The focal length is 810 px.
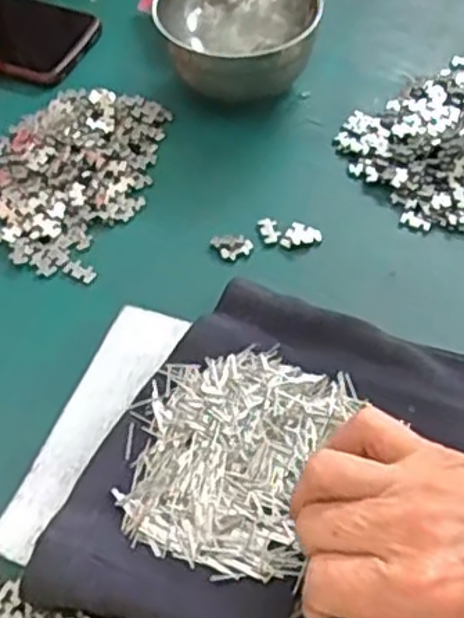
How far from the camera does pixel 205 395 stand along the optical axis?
39.8 centimetres

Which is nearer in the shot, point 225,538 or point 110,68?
point 225,538

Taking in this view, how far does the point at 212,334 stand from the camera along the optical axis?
0.422 metres

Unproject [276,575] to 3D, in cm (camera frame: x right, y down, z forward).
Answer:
(1.9, 11.3, 35.5)

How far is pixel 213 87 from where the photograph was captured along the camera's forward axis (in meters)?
0.504

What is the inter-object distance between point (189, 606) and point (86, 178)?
0.261m

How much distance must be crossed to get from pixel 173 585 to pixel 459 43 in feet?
1.358

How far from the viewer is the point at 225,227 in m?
0.483

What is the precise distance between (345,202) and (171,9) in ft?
0.601

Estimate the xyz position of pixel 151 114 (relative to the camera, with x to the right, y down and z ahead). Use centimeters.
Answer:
(-5.3, -12.9, 53.1)

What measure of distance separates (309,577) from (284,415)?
0.092 meters

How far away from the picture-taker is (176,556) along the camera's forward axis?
1.183 ft

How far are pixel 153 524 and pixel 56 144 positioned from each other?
0.817 ft

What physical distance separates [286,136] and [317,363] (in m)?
0.182

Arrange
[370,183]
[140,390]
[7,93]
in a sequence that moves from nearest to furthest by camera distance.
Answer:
[140,390]
[370,183]
[7,93]

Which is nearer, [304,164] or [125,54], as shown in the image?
[304,164]

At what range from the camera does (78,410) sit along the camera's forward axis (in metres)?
0.402

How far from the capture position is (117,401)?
0.406m

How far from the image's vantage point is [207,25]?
0.553m

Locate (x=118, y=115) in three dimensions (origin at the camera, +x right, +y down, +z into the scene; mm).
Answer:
(-74, -127, 527)

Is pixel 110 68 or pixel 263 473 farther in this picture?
pixel 110 68

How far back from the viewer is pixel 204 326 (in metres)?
0.425

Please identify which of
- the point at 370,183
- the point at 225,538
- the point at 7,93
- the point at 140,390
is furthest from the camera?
the point at 7,93
